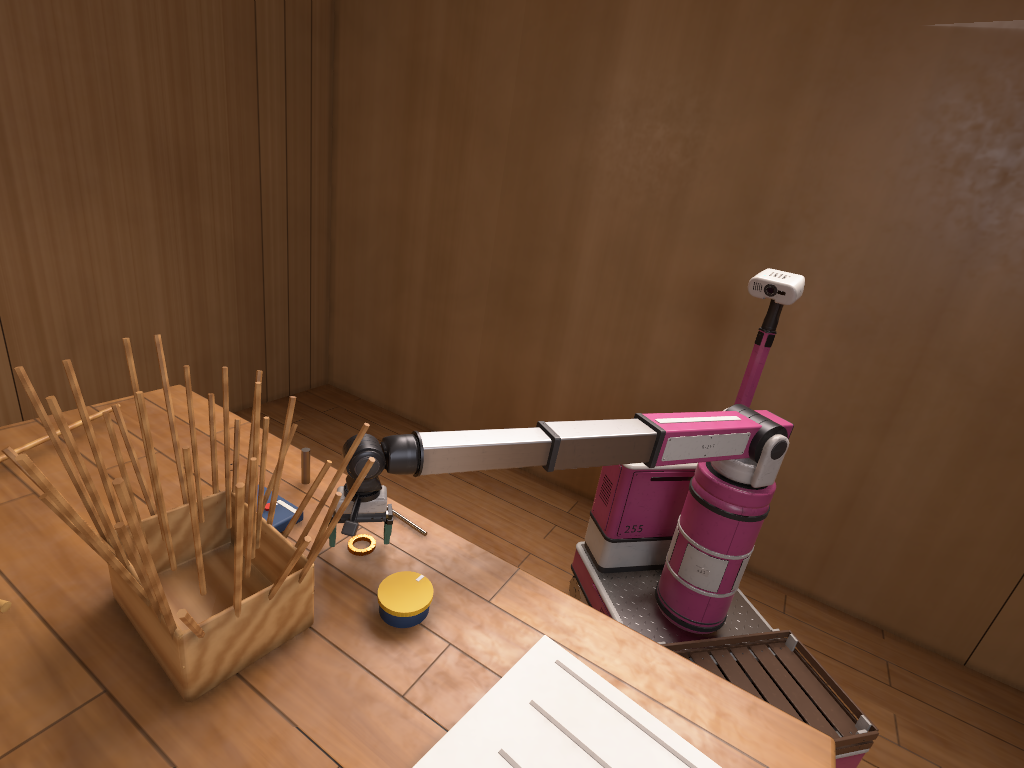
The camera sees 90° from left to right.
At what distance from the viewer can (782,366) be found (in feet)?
6.763

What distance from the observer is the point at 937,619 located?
6.572 ft

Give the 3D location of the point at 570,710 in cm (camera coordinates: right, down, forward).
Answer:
(9.0, 50.2, 78.2)

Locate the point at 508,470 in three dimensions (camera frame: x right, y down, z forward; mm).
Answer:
(-19, 482, 2836)

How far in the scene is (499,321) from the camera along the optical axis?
269.7 cm

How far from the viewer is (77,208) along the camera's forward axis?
207.1 centimetres

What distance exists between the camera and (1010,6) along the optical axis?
151.2 centimetres

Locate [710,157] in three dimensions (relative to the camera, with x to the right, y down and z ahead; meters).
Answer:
(0.783, -0.893, 2.008)

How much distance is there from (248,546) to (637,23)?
7.474ft

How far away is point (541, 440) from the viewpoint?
3.613ft

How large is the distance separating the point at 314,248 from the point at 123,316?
109.1 centimetres

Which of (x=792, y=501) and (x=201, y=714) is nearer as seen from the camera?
(x=201, y=714)

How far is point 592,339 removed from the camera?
2.453 meters

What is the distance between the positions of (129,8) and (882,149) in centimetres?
287.6

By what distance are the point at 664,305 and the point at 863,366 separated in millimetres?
780

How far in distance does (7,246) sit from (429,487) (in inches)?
76.04

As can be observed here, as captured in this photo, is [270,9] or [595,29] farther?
[270,9]

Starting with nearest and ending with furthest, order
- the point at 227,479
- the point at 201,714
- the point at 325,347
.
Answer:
the point at 201,714
the point at 227,479
the point at 325,347

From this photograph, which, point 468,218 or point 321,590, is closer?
point 321,590

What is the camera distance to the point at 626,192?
220.4 cm

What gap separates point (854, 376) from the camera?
1943mm

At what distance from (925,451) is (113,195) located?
11.156ft

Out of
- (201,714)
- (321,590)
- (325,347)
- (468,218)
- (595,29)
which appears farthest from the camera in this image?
(325,347)
